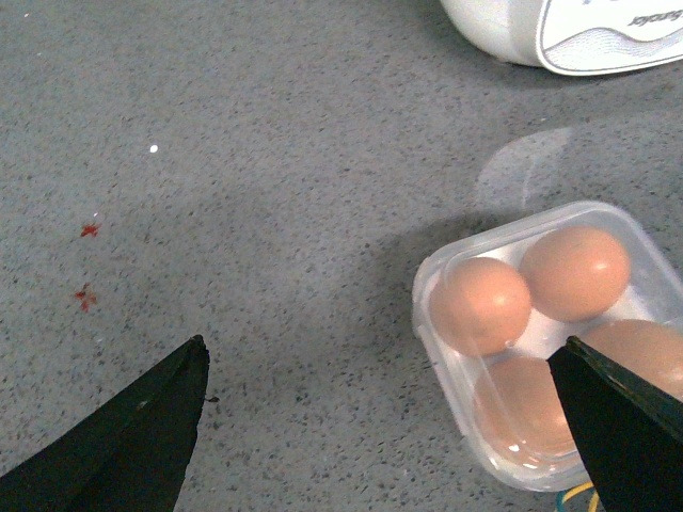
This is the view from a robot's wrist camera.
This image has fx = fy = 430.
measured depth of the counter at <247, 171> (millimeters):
278
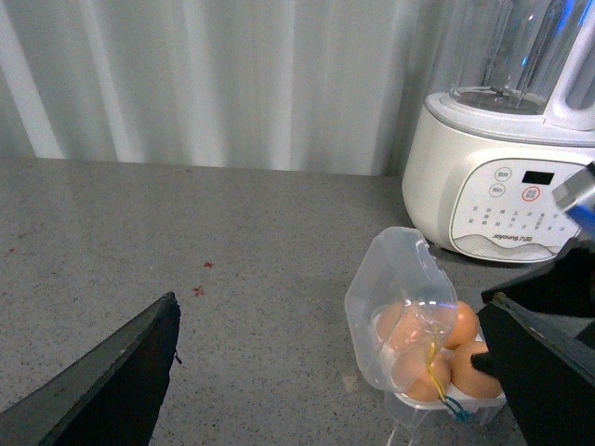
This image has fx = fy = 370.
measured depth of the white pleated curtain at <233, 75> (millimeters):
618
